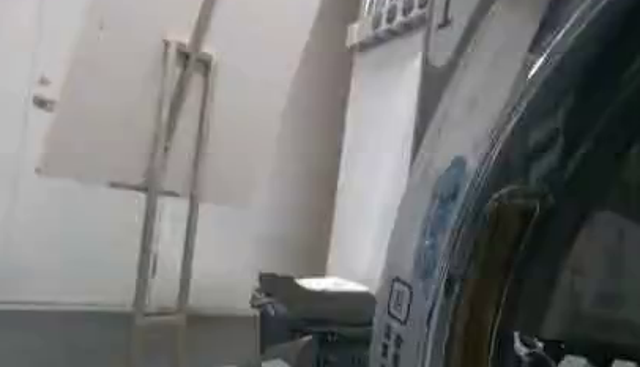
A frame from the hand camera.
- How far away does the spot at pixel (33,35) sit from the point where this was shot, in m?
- It's 2.930 m away.
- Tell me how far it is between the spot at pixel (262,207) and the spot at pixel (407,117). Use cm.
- Around 159.2 cm, point to point.
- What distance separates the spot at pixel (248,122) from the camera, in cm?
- About 164.3 cm.
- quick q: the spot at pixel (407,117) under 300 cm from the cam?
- yes
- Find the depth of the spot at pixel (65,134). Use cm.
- It's roughly 130.0 cm from the lens.
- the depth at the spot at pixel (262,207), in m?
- 3.251 m.
